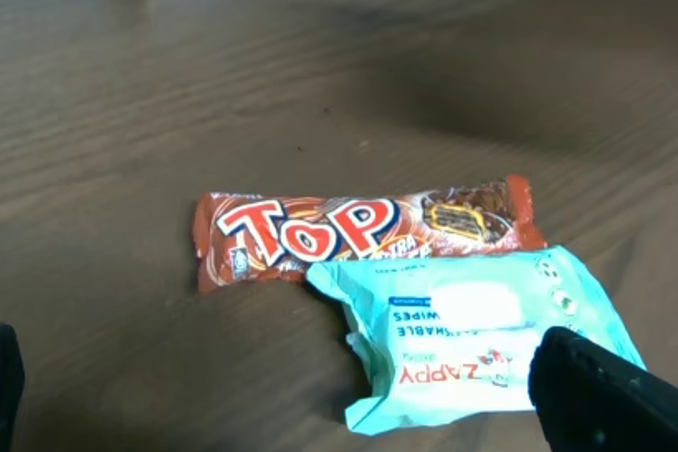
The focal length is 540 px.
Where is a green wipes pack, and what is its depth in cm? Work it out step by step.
Pixel: (452, 317)
Endpoints: (353, 347), (611, 309)
Span in the image = √((611 − 353)² + (347 − 309)²) = 261 px
True span ≈ 10.8 cm
Distance = focal length × true span / span in the image = 540 × 10.8 / 261 = 22.3 cm
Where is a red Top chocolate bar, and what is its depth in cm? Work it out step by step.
Pixel: (260, 234)
Endpoints: (195, 243), (531, 205)
Span in the image = √((531 − 195)² + (243 − 205)²) = 338 px
True span ≈ 17.0 cm
Distance = focal length × true span / span in the image = 540 × 17.0 / 338 = 27.2 cm
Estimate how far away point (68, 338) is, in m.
0.237
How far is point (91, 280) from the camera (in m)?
0.256
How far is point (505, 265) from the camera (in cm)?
22.8
